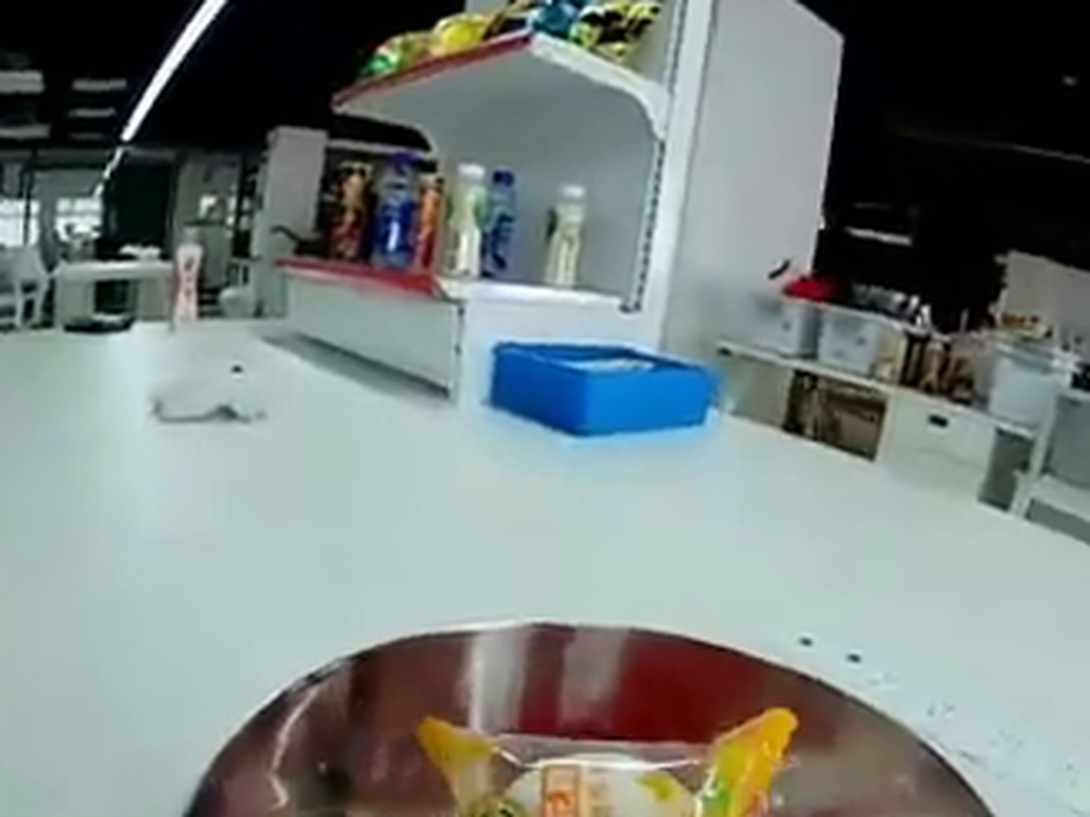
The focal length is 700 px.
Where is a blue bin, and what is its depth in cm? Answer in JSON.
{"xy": [569, 386], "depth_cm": 85.5}
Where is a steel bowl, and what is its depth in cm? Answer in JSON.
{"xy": [327, 775], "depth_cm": 17.0}
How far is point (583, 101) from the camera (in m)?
1.007
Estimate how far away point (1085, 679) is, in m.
0.404
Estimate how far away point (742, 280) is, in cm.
295.6
